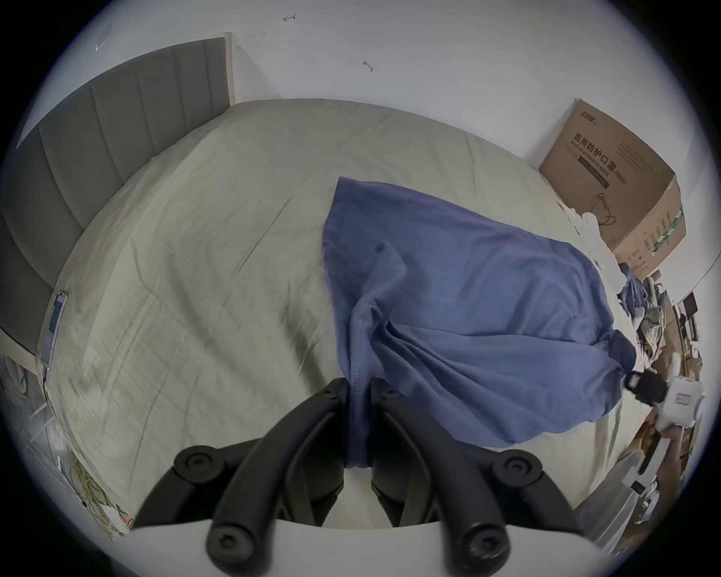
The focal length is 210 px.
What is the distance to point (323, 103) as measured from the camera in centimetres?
58.3

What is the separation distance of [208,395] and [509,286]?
335 mm

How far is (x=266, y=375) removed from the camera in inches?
5.99

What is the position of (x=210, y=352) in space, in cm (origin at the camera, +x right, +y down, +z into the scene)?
(-13.0, 5.5, 15.1)

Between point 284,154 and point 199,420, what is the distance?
0.410 metres

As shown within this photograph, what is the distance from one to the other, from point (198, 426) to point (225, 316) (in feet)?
0.338

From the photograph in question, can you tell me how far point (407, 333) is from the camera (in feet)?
0.571

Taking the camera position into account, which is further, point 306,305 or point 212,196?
point 212,196

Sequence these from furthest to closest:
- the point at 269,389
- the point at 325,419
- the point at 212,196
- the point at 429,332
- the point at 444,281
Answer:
the point at 212,196, the point at 444,281, the point at 429,332, the point at 269,389, the point at 325,419

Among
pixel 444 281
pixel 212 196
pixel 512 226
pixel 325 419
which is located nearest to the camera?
pixel 325 419

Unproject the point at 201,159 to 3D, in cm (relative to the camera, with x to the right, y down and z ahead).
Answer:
(-32.9, -27.0, 30.7)

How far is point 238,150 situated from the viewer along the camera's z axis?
32.8 cm

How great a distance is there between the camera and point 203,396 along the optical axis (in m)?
0.131

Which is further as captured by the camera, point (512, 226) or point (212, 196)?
point (512, 226)

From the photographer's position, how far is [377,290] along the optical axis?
18.3cm

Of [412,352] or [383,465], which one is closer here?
[383,465]

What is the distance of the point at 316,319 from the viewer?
183 millimetres

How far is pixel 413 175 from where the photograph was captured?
0.337 metres

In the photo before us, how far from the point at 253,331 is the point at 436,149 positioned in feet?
1.805

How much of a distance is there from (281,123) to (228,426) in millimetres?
628

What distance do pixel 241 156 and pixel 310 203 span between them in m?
0.219

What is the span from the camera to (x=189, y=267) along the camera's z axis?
0.615 feet

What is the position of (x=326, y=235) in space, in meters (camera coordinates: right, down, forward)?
(-0.038, -0.061, 0.233)
